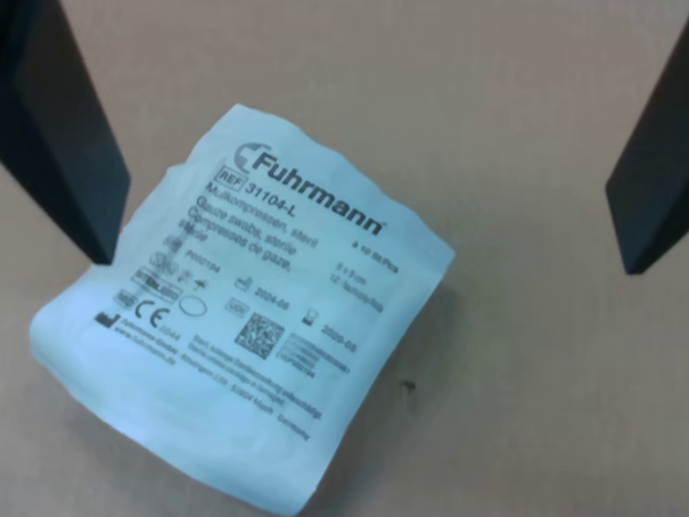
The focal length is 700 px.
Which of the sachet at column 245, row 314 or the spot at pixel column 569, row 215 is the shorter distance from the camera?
sachet at column 245, row 314
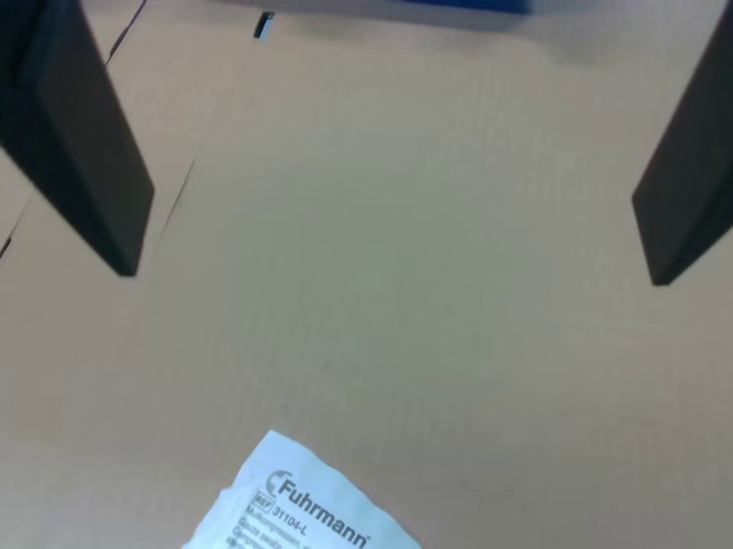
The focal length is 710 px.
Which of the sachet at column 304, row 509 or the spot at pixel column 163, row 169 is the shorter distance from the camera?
sachet at column 304, row 509
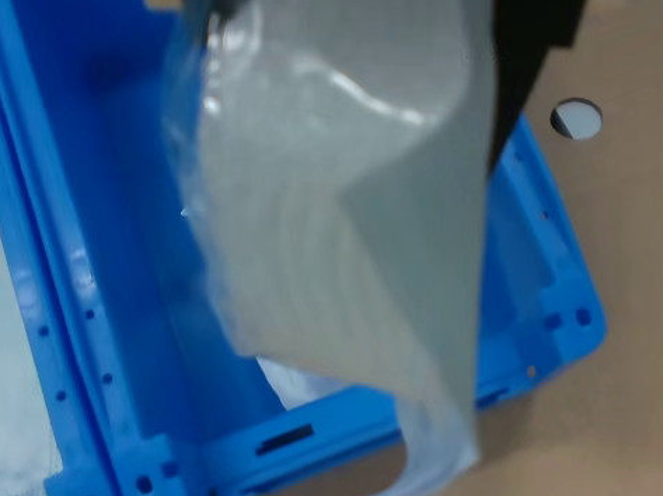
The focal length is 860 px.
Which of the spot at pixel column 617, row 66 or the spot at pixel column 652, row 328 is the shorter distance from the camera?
spot at pixel column 652, row 328
